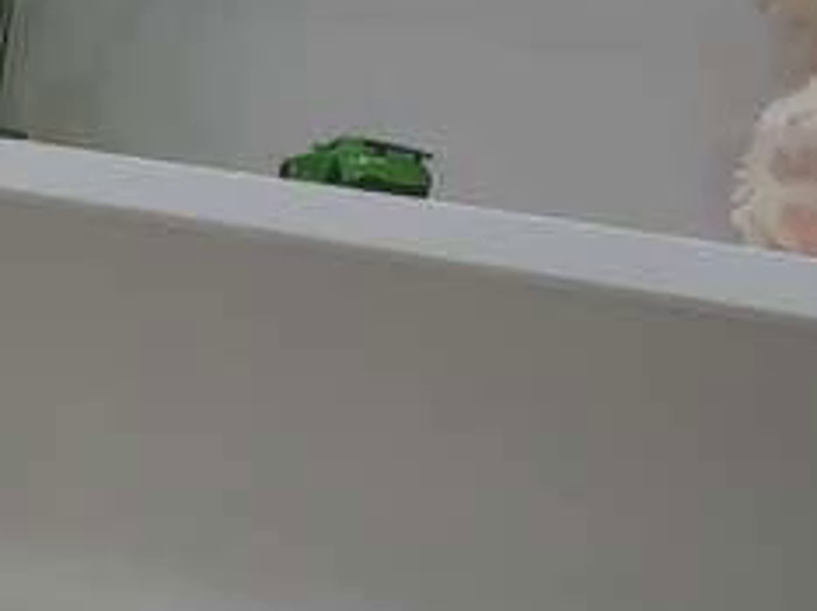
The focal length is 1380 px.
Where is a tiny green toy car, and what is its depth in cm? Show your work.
Position in the image: (368, 165)
Edges: (300, 155), (431, 173)
Size in pixels = sqrt((431 - 300)^2 + (173 - 155)^2) = 132 px
Actual size ≈ 5.1 cm
Depth = focal length * actual size / size in pixels = 1380 * 5.1 / 132 = 53.3 cm
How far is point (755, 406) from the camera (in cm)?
64.8
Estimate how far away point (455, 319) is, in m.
0.69
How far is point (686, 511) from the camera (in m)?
0.66
